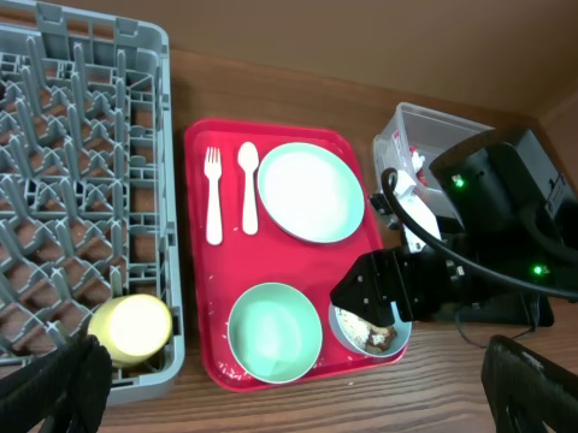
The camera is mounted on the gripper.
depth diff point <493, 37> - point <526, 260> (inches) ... 19.2
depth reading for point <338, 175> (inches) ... 26.3
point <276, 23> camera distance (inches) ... 26.5
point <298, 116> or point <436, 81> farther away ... point <436, 81>
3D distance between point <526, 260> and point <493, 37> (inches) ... 26.1
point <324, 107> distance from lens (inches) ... 29.7
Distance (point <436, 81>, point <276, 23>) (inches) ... 15.5
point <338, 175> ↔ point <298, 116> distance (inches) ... 5.6
